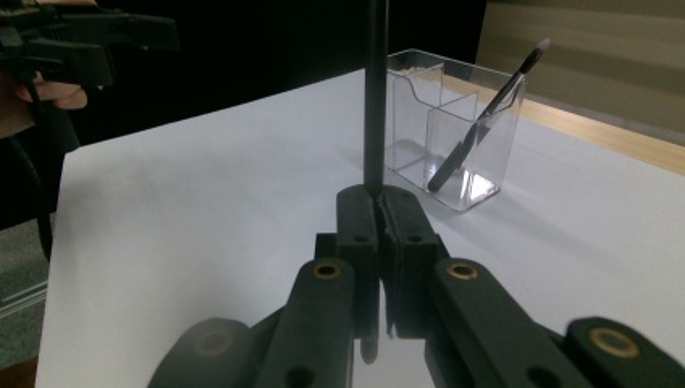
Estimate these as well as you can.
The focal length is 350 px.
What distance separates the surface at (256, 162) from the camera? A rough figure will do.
Close to 0.39 m.

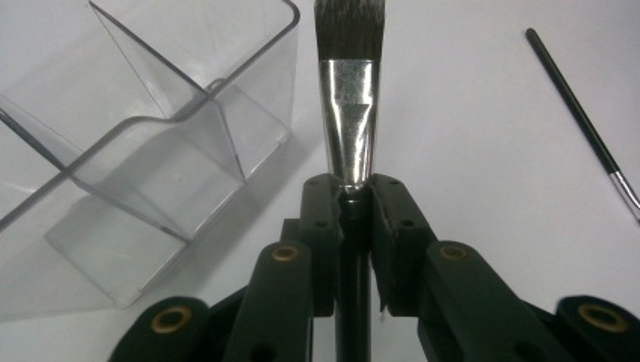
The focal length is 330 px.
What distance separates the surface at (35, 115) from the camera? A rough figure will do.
Close to 0.18 m.

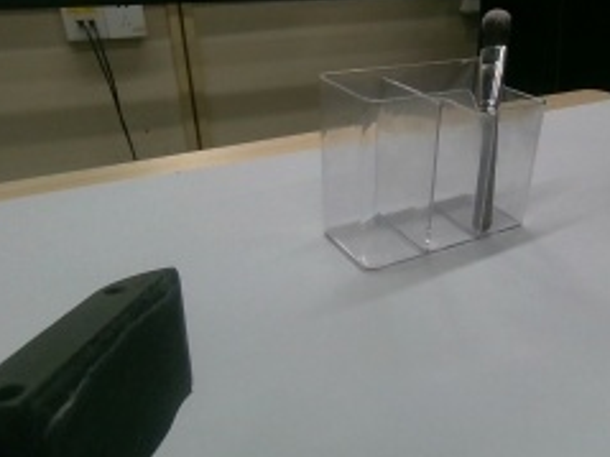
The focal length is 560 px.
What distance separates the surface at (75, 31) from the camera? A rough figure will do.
Close to 1.34 m.

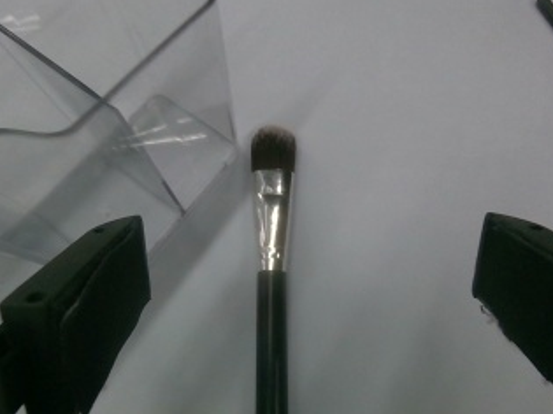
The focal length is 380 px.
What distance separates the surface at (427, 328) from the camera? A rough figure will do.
Close to 0.15 m.

